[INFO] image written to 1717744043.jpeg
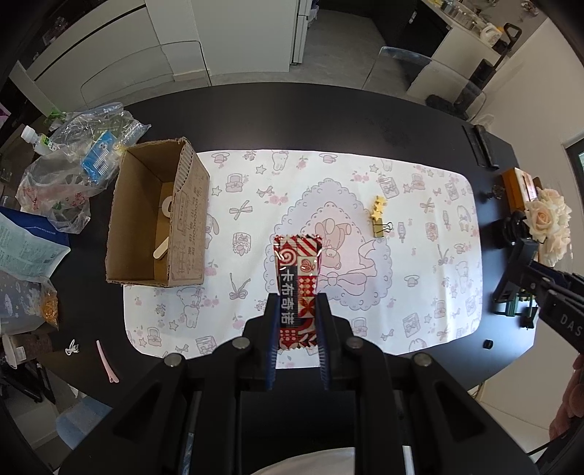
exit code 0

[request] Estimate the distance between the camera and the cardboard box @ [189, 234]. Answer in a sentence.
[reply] The camera is 294 millimeters from the cardboard box @ [189, 234].
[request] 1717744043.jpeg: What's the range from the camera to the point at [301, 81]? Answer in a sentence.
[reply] That's 1310 millimeters.
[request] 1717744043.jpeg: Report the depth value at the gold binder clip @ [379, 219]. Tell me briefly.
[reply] Maybe 389 millimeters.
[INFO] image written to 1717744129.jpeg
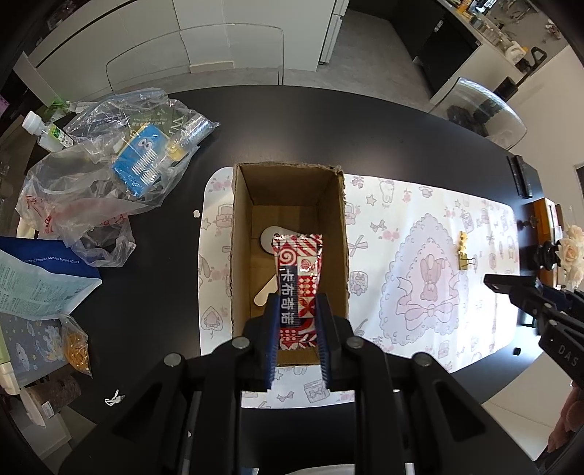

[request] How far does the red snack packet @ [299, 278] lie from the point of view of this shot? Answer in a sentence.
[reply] The red snack packet @ [299, 278] sits about 121 millimeters away.
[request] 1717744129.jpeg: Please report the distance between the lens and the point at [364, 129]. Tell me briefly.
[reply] Approximately 384 millimeters.
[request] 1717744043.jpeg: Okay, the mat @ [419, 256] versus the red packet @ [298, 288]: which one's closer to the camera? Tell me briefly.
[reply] the red packet
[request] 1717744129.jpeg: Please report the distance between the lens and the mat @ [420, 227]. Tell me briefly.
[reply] Depth: 369 millimeters.
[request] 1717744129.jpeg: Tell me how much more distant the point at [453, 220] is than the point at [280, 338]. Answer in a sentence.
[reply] The gap is 267 millimeters.
